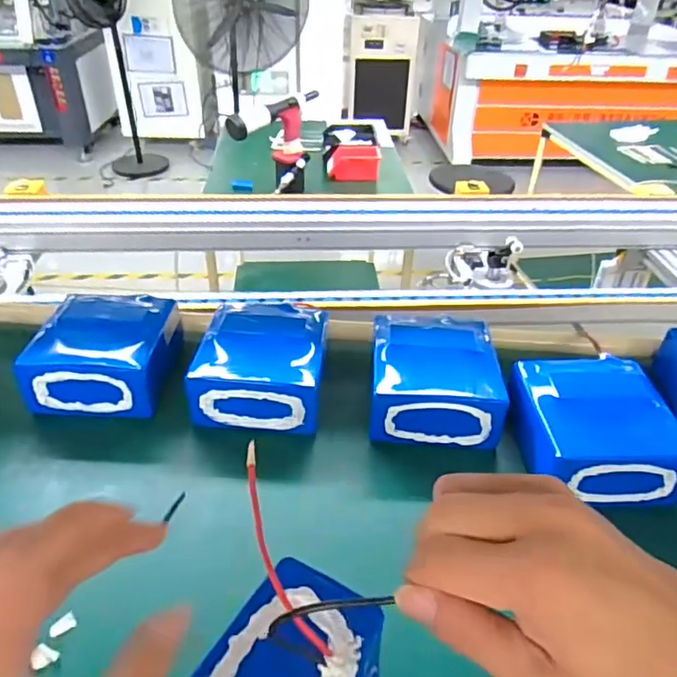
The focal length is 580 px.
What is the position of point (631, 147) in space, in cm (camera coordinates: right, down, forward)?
(89.1, -58.2, 175.3)

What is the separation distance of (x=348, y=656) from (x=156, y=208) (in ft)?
4.46

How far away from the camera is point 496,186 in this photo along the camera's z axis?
184.6cm

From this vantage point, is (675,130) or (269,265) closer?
(675,130)

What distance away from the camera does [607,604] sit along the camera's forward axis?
206 millimetres

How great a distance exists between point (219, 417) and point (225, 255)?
1.93 meters

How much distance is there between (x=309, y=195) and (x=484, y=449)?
1020 millimetres

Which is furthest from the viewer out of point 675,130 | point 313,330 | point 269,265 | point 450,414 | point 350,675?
point 269,265

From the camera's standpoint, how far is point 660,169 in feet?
5.44

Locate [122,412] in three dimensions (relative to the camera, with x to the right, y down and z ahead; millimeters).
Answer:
(-247, 84, 658)

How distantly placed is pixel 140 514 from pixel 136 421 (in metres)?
0.13

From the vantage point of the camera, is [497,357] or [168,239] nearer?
[497,357]

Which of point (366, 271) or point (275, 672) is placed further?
point (366, 271)

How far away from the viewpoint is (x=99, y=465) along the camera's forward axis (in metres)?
0.61

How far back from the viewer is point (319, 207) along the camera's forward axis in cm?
149.9

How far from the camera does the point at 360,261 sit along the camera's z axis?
2.30 m

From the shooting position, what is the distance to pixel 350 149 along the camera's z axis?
5.219ft

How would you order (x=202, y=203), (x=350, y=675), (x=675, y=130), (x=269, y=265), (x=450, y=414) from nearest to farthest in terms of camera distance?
(x=350, y=675) < (x=450, y=414) < (x=202, y=203) < (x=675, y=130) < (x=269, y=265)

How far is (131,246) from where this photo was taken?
1557 mm

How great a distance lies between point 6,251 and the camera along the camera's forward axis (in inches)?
56.83

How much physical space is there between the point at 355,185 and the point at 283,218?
0.23 meters

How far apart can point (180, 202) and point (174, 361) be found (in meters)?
0.88

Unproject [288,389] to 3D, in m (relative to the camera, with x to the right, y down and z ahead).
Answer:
(-0.053, 0.054, 0.612)
